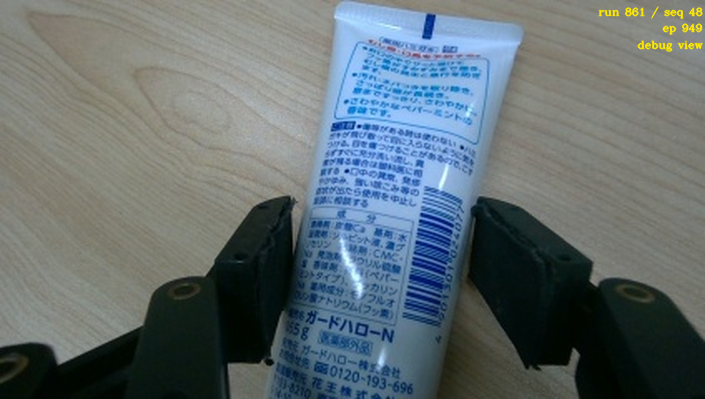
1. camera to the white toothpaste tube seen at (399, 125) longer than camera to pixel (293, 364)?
yes
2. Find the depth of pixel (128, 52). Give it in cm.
It's 13.8 cm away.
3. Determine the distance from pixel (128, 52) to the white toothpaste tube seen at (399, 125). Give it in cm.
Straight line: 11.2 cm.
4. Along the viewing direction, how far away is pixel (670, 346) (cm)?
5.1 cm from the camera.
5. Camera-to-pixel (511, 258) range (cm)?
It's 7.5 cm away.
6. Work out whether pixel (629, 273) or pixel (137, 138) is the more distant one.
Pixel (137, 138) is the more distant one.
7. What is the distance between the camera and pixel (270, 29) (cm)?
I'd say 13.4 cm.
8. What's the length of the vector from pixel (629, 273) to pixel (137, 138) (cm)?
Just about 16.8 cm.
